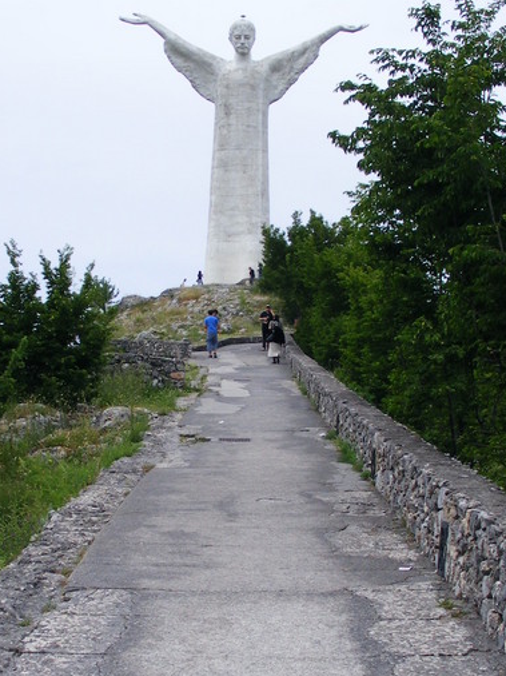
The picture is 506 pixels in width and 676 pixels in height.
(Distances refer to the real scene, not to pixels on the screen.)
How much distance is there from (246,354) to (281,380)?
25.1 ft

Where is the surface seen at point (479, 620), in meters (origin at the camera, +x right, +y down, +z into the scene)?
(1.39, 1.72, 6.97)

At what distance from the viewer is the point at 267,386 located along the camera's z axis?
2487 cm

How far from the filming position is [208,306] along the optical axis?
4280 centimetres

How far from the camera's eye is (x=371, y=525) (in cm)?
1017

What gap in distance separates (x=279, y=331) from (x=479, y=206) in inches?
749

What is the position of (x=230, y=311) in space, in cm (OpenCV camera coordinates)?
(-82, -91, 4173)

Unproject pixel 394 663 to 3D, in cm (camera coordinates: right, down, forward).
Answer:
(79, 180, 628)

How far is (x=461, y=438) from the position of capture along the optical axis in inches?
577

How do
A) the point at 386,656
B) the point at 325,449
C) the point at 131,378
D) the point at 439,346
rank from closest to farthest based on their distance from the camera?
the point at 386,656, the point at 439,346, the point at 325,449, the point at 131,378

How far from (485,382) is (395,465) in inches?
90.4

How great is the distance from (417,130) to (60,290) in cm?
1206

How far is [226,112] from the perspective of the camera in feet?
151

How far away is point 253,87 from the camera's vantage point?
46.3m

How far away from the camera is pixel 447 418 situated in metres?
15.2

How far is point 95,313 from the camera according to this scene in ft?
77.0

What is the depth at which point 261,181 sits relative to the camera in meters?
46.6

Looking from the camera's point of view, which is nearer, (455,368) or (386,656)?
(386,656)

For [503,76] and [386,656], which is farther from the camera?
[503,76]

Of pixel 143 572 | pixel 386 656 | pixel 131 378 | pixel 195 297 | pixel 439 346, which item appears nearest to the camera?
pixel 386 656

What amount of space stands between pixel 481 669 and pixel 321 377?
1537 cm

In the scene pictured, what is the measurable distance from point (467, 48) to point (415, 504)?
5.72 metres
